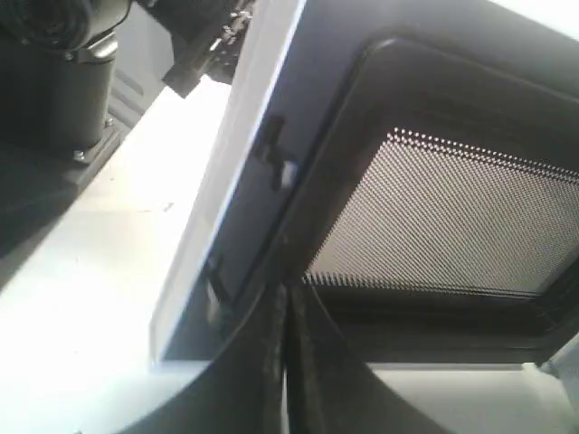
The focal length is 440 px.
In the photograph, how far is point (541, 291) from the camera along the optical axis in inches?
15.02

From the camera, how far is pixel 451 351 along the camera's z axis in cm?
36.5

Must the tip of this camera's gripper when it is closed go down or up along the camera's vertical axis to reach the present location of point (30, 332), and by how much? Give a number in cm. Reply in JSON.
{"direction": "down", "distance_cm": 5.0}

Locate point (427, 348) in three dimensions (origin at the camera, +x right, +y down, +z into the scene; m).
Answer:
(0.109, 0.119, 0.353)

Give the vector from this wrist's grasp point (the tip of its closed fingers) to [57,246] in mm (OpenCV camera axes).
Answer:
(-173, 4, 218)

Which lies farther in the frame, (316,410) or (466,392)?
(466,392)

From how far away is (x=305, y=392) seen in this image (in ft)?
0.234

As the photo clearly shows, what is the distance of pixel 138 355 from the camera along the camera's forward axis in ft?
0.947

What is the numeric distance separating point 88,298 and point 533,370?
15.57 inches

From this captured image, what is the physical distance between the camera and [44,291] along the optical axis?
0.303m

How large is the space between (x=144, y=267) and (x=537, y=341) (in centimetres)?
33.5

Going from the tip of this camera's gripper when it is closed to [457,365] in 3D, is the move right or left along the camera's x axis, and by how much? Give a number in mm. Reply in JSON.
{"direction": "right", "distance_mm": 145}

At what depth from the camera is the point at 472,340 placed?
0.368m

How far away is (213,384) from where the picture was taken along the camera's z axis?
71 mm

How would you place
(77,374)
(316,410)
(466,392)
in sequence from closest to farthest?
1. (316,410)
2. (77,374)
3. (466,392)

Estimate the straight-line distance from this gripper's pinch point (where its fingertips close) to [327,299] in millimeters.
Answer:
188

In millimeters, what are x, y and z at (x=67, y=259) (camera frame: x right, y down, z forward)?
(-163, 45, 332)

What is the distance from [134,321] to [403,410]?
0.276 metres

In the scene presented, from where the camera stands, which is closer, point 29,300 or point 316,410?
point 316,410

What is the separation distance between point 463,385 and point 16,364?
1.074 feet

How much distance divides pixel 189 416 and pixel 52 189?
1.190 ft

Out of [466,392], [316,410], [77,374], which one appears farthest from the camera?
[466,392]

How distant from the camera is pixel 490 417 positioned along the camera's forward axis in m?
0.355

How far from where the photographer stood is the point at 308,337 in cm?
8.8

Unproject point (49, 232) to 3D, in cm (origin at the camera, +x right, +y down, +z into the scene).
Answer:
(-18.4, 2.7, 34.7)

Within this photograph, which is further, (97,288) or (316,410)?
(97,288)

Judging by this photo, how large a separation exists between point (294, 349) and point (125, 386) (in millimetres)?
218
